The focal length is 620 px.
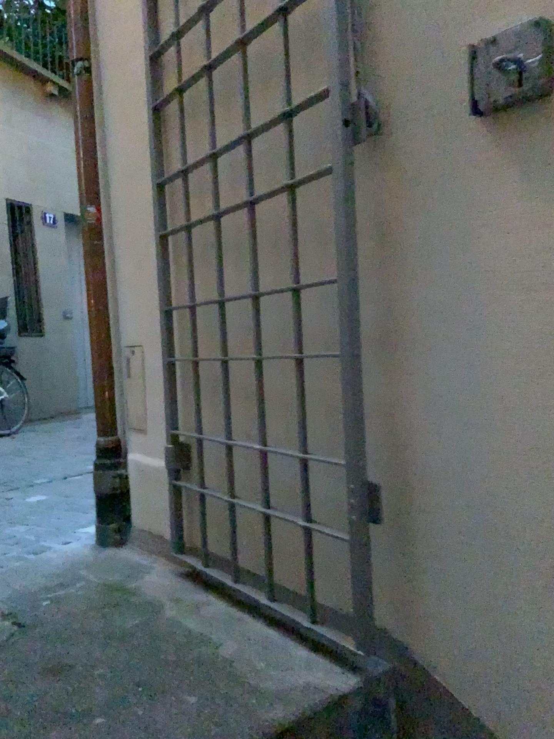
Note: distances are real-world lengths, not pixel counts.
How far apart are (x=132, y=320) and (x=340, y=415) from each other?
3.45 feet

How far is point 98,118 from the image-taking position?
7.36ft

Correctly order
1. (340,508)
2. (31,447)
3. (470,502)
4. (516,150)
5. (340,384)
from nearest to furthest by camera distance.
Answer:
(516,150) → (470,502) → (340,384) → (340,508) → (31,447)

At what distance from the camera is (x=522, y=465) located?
1010 mm

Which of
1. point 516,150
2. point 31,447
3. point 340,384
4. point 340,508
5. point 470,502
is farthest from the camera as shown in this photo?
point 31,447

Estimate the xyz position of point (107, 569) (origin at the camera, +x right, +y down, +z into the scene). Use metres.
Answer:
(-0.52, 0.64, 1.89)

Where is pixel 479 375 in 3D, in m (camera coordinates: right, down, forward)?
(0.35, 0.02, 1.07)

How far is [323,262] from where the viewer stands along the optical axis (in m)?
1.35

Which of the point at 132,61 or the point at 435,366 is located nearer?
the point at 435,366

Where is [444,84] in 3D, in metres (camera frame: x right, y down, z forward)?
(0.30, -0.49, 1.08)

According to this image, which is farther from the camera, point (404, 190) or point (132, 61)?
point (132, 61)

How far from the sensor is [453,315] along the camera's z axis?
1102mm

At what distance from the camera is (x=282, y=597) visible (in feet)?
4.98

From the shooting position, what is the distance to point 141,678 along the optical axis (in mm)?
1242

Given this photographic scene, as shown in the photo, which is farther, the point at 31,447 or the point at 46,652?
the point at 31,447

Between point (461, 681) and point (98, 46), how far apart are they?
223 cm

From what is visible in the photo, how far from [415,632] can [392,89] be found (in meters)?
1.05

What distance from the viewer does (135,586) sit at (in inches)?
68.5

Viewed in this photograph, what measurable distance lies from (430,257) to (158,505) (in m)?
1.28

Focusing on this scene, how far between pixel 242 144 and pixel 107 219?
91 cm

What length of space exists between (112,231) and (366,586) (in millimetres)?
1531

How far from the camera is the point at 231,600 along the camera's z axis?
1598 millimetres

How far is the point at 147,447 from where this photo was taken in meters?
2.04
